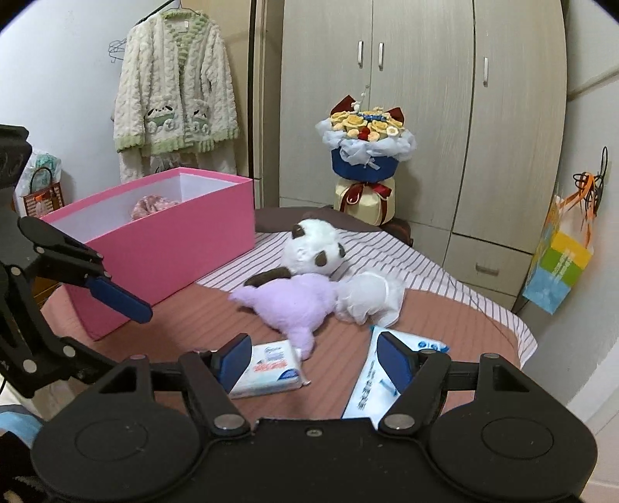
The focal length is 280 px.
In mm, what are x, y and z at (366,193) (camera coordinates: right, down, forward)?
(155, -237, 818)

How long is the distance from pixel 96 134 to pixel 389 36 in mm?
1510

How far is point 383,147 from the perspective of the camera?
0.68 m

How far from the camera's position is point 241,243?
42.0cm

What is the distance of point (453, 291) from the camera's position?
37.5cm

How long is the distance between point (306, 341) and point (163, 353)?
14.5 cm

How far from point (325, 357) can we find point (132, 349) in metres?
0.20

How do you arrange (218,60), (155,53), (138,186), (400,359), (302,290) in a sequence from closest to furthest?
(400,359), (302,290), (138,186), (155,53), (218,60)

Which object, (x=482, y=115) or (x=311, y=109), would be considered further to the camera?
(x=311, y=109)

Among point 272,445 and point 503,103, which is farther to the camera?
point 503,103

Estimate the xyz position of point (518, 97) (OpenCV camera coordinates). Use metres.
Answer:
(0.662, -0.571, 0.622)

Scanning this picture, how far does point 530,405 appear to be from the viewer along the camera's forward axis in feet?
0.17

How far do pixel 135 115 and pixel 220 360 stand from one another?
111.6 cm

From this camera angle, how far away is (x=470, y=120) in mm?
742

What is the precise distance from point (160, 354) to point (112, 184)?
1607 millimetres

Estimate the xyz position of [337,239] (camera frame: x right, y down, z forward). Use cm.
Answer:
(2.9, -4.3, 35.4)

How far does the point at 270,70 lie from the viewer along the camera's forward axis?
107.1cm

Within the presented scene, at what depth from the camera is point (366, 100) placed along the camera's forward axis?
858 mm

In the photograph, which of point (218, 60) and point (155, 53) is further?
point (218, 60)

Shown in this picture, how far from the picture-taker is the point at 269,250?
0.44m

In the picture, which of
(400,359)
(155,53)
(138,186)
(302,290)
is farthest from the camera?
(155,53)

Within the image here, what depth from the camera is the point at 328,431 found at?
54mm

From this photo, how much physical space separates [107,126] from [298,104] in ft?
3.71
